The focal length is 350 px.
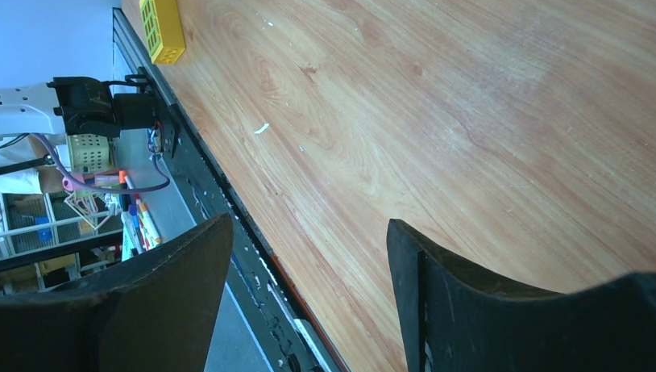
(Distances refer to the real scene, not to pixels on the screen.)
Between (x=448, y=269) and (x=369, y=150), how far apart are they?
0.188m

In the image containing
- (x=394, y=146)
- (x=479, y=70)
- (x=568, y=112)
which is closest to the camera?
(x=568, y=112)

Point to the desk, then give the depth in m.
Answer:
[467,112], 0.206 m

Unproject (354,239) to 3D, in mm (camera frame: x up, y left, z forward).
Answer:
(-46, -23, 299)

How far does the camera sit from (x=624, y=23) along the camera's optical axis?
14.9 centimetres

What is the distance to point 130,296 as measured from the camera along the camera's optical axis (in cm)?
7.2

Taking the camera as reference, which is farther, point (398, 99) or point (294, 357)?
point (294, 357)

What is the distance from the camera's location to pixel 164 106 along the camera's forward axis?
0.583 meters

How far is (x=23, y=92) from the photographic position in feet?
1.573

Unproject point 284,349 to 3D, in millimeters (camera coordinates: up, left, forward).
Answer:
(-200, 54, 423)

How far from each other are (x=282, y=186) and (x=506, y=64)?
0.241 meters

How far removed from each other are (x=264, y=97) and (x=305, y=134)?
76 mm

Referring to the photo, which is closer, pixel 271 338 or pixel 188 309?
pixel 188 309

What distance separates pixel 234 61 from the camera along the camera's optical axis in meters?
0.397

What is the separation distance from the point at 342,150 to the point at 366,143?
0.028 metres

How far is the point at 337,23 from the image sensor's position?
0.269 meters

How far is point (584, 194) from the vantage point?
171 millimetres

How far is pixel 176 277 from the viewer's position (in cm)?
9.3
